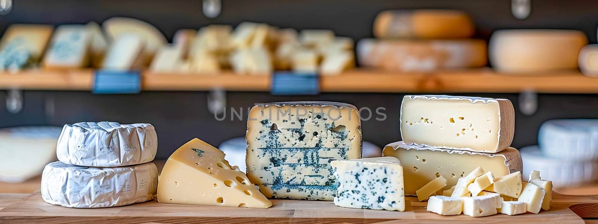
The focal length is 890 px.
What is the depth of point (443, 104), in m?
1.016
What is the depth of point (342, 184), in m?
0.956
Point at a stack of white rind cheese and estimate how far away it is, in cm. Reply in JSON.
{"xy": [102, 166], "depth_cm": 94.0}
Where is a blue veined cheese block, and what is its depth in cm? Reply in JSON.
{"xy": [300, 147], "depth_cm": 99.7}
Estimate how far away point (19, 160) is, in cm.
134.5
